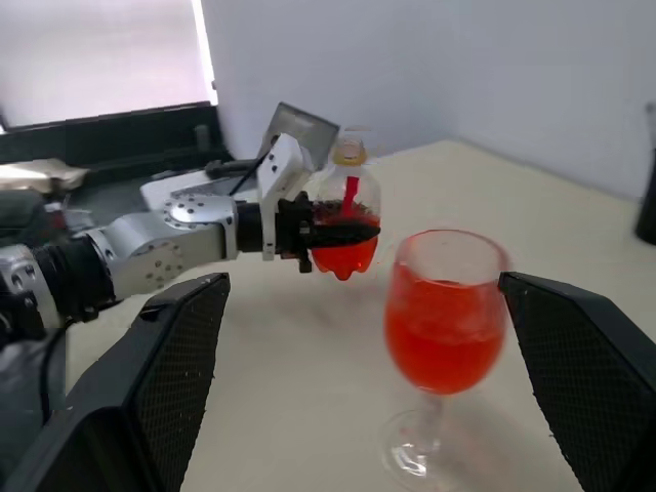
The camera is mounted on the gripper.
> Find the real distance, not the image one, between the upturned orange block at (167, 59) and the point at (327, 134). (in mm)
not in view
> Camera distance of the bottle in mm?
383
